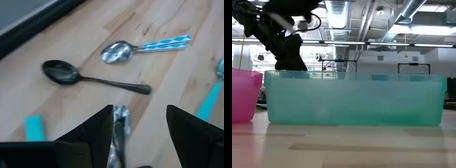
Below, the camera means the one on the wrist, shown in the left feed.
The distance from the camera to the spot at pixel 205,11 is 383 mm.
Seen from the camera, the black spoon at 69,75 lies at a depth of 231 mm.
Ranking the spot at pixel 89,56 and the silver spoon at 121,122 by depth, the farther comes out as the spot at pixel 89,56.
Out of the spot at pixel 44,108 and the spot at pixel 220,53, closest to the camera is the spot at pixel 44,108.
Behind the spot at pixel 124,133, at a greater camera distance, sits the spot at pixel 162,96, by 44 mm.
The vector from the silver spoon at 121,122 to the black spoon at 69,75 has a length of 102 mm.
